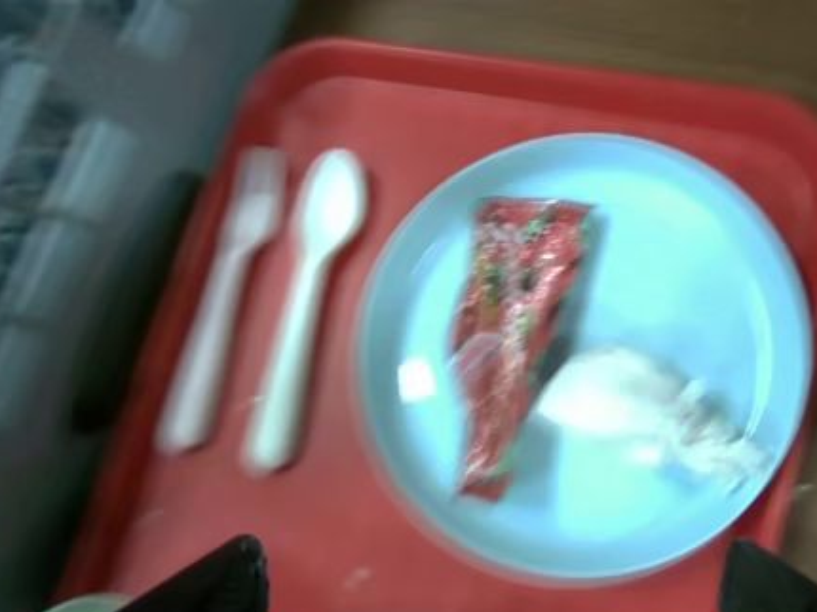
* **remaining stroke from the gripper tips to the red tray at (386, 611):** 12.3cm
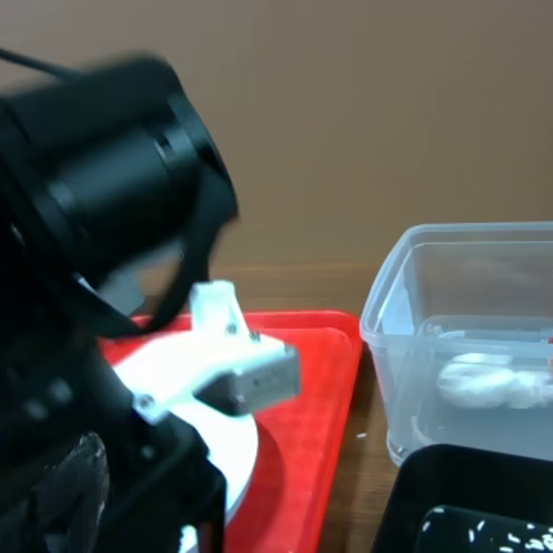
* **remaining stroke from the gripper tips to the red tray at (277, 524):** 13.7cm
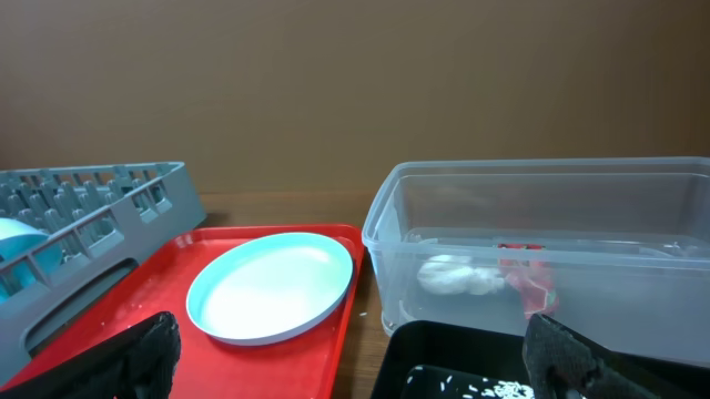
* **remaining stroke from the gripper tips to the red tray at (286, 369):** 14.7cm
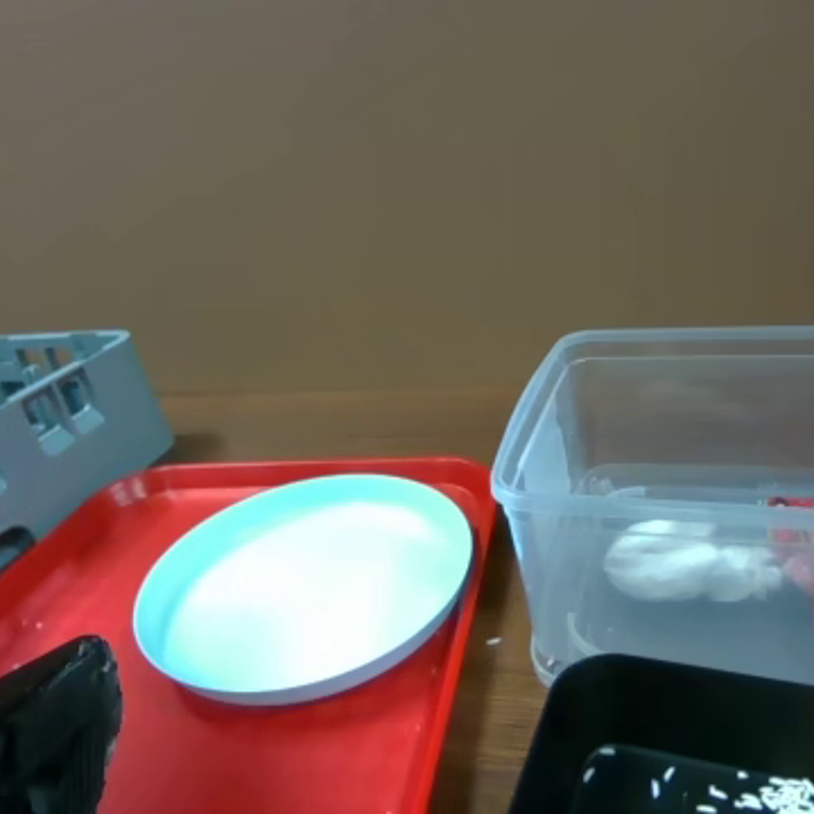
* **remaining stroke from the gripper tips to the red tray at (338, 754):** 14.7cm
